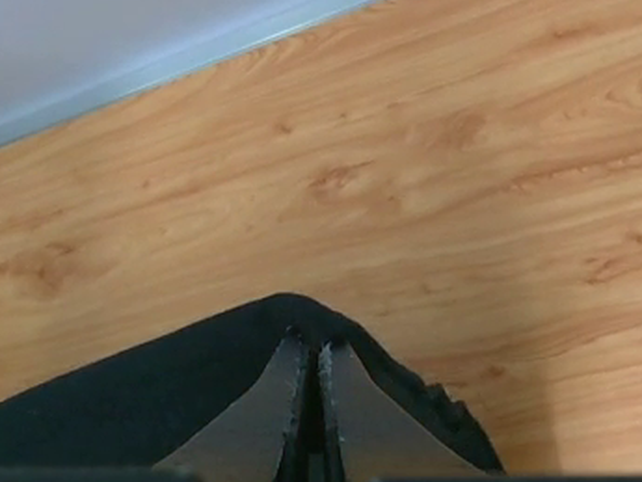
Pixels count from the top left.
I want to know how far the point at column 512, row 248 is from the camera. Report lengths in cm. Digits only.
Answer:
54.9
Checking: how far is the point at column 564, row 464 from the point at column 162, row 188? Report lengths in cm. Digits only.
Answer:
42.2
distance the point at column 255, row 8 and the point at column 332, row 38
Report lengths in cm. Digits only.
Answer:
7.9
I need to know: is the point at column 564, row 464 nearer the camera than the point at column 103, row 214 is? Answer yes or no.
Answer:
yes
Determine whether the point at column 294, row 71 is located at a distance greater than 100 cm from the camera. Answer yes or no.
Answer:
no
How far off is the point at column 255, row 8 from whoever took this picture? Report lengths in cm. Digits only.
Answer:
66.2
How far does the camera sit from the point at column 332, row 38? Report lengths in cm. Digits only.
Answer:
64.5
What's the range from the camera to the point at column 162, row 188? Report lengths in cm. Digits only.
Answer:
68.4
